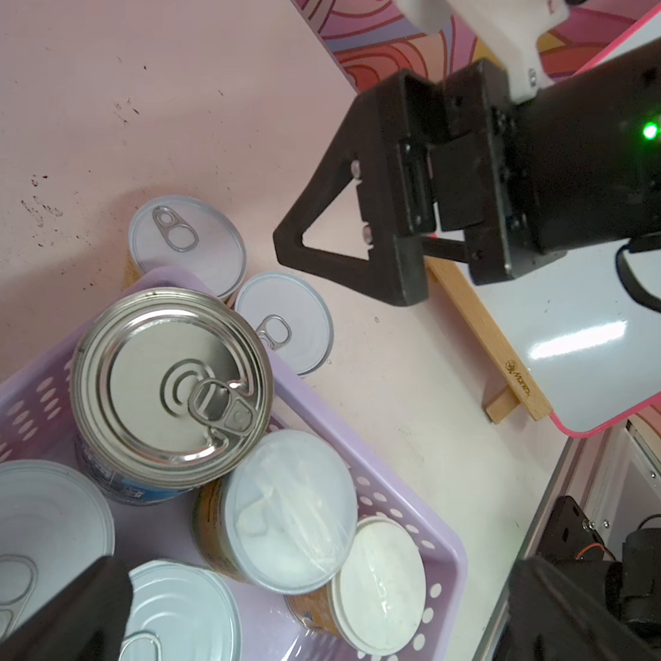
(1) Determine the physical width of the small tin located at [170, 385].
[A] 5.5 cm
[B] 8.4 cm
Solution: [B] 8.4 cm
(2) The small tin located at [170, 385] — depth?
[A] 35.5 cm
[B] 17.7 cm
Solution: [B] 17.7 cm
